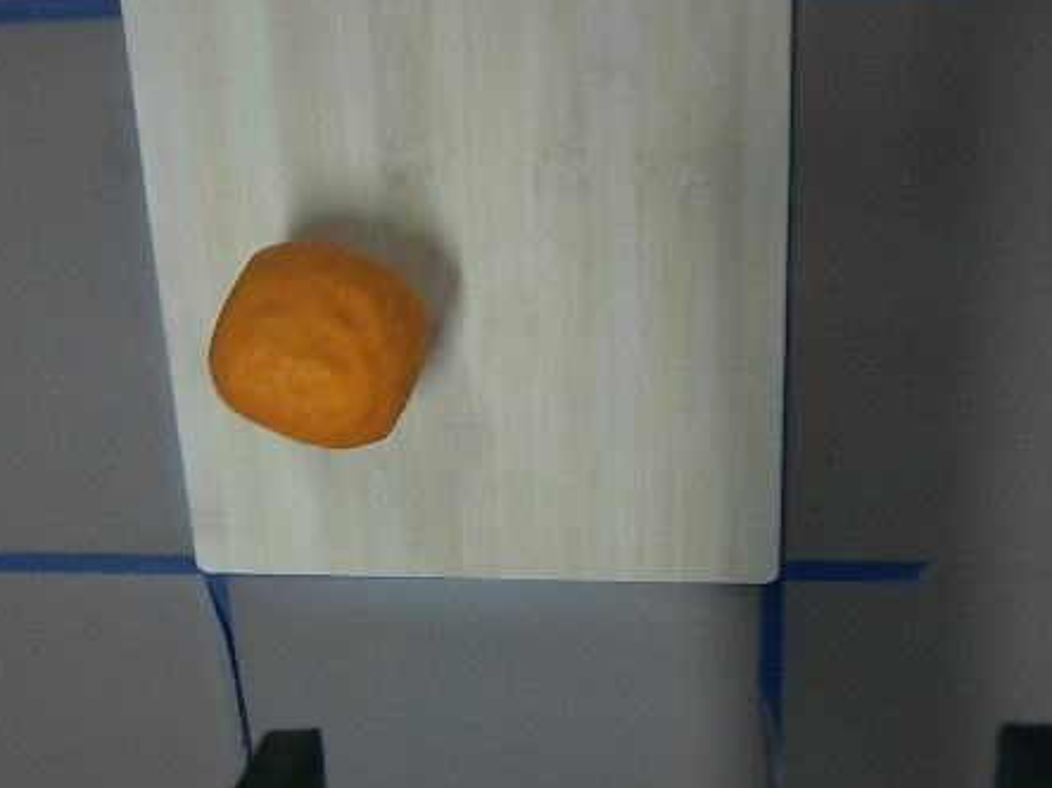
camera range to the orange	36.0 centimeters.
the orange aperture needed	6.9 centimeters.
